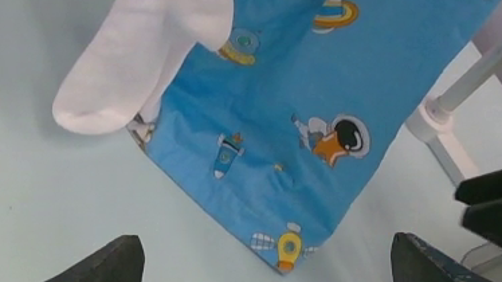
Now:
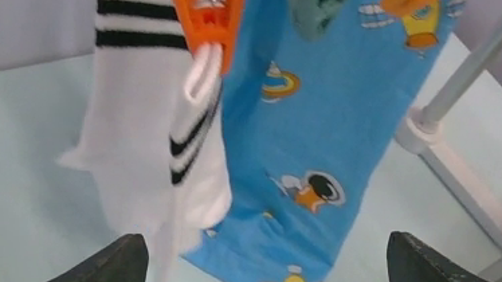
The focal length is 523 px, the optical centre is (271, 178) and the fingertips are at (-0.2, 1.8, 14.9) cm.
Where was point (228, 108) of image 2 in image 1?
[271, 40]
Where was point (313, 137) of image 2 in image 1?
[354, 76]
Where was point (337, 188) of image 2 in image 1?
[363, 137]
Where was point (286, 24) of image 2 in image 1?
out of view
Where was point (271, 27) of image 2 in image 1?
out of view
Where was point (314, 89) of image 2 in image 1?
[370, 21]
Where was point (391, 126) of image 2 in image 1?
[436, 71]
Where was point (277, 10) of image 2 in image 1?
out of view
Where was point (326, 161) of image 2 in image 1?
[360, 104]
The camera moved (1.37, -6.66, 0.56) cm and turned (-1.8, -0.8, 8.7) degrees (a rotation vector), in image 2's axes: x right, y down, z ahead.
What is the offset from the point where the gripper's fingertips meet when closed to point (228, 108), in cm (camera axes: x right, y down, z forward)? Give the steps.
Same point in image 1: (271, 40)
Lens distortion: small
With the camera's turn undone = (271, 40) rotated by (1.8, 0.8, -8.7) degrees = (256, 23)
Parallax in y = 23 - 108 = -85 px
Pixels from centre = 23 - 178 = -155 px
Depth = (focal length · move down - pixels from centre · move ahead) / parallax = (523 · (-6.66) - (-155) · 0.56) / (-85) = (-3483.18 - (-86.8)) / (-85) = -3396.38 / (-85) = 40.0 cm
Right of the camera = (x - centre x) · depth / focal length = (228 - 271) · 40.0 / 523 = -3.3 cm
Down from the camera = (y - centre y) · depth / focal length = (108 - 178) · 40.0 / 523 = -5.4 cm
From the fingertips = (right, down, depth) - fingertips = (-3.3, -5.4, 40.0) - (-0.2, 1.8, 14.9) = (-3.1, -7.2, 25.1) cm
Would the fingertips close on that exact spot? no
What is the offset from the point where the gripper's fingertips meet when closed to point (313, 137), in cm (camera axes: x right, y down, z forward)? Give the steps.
Same point in image 1: (354, 76)
Lens distortion: small
With the camera's turn undone = (354, 76) rotated by (1.8, 0.8, -8.7) degrees = (344, 47)
Parallax in y = 47 - 137 = -90 px
Pixels from centre = 47 - 178 = -131 px
Depth = (focal length · move down - pixels from centre · move ahead) / parallax = (523 · (-6.66) - (-131) · 0.56) / (-90) = (-3483.18 - (-73.36)) / (-90) = -3409.82 / (-90) = 37.9 cm
Right of the camera = (x - centre x) · depth / focal length = (313 - 271) · 37.9 / 523 = 3.0 cm
Down from the camera = (y - centre y) · depth / focal length = (137 - 178) · 37.9 / 523 = -3.0 cm
From the fingertips = (right, down, depth) - fingertips = (3.0, -3.0, 37.9) - (-0.2, 1.8, 14.9) = (3.2, -4.8, 23.0) cm
Would the fingertips close on that exact spot? no
